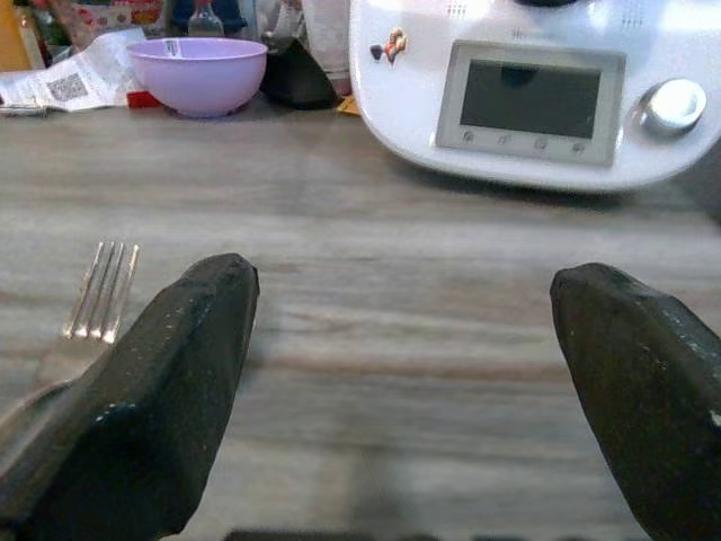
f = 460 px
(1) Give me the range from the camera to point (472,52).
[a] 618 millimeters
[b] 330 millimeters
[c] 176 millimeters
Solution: b
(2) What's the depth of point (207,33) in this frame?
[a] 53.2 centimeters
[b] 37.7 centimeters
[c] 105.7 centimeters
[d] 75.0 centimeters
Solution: a
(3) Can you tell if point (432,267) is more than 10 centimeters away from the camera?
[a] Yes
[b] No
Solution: a
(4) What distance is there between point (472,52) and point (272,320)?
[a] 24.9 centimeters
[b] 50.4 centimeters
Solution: a
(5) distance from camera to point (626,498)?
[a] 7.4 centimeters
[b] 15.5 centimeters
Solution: a
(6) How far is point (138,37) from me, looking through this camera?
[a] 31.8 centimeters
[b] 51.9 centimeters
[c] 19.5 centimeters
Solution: b
